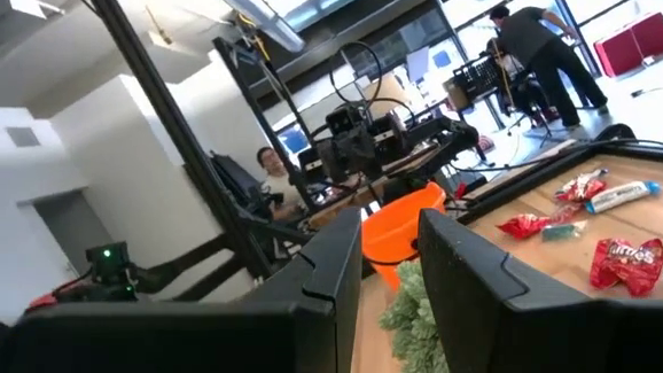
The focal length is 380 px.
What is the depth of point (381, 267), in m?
0.534
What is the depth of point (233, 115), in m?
4.736
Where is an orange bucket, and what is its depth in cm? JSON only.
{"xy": [380, 245], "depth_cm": 50.9}
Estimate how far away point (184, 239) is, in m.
4.419
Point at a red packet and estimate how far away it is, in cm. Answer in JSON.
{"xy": [524, 224], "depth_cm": 58.3}
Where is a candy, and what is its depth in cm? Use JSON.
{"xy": [624, 264], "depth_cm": 37.6}
